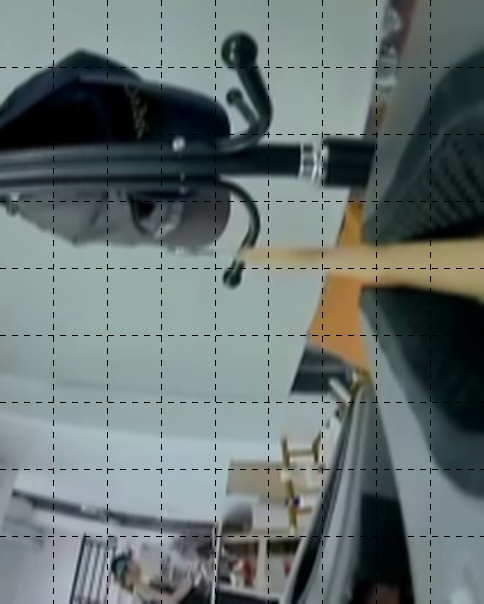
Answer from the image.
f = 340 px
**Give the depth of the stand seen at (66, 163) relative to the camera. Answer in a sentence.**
That's 0.9 feet.

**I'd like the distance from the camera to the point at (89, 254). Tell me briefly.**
About 3.1 feet.

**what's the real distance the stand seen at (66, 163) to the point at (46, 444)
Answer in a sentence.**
My estimate is 6.5 feet.

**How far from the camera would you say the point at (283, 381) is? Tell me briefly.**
Approximately 4.8 feet.

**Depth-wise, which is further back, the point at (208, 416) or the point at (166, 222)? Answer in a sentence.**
I think the point at (208, 416).

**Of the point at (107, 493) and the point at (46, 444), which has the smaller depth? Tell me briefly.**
Closer: the point at (46, 444)

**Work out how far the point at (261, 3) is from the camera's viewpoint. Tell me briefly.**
About 1.7 feet.

